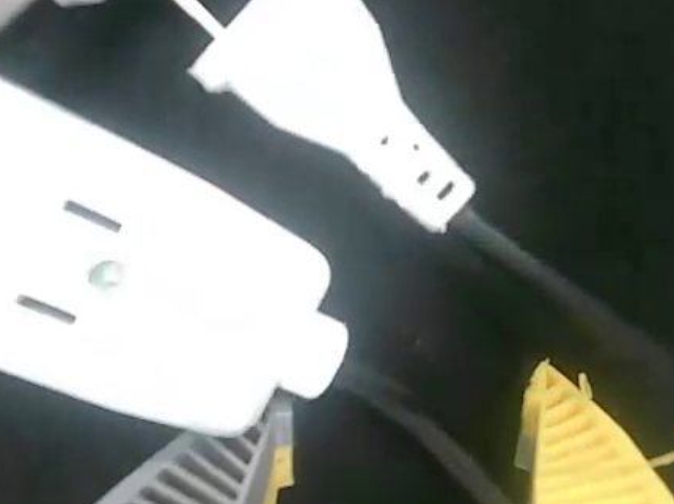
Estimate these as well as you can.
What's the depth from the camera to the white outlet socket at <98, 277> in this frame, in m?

0.090 m.

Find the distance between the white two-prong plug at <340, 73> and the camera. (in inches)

3.9 in.

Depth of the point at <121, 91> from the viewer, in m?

0.106 m.

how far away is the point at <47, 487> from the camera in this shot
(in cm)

11.4 cm.

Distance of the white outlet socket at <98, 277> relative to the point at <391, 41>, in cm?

5.6 cm.

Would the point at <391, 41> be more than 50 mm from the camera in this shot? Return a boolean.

True

